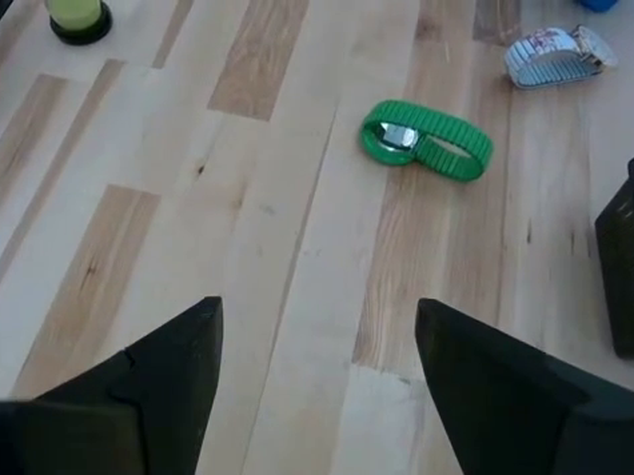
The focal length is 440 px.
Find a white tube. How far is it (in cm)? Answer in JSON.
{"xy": [553, 54], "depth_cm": 28.5}
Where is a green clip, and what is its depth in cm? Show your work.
Pixel: (426, 140)
Edges: (362, 125), (492, 154)
Apparent span = sqrt((492 - 362)**2 + (154 - 125)**2) = 133 px
Physical span ~ 8.2 cm
Depth = focal length * physical span / apparent span = 440 * 8.2 / 133 = 27.1 cm
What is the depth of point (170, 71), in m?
0.32
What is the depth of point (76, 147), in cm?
29.5
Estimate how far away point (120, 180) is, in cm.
28.6
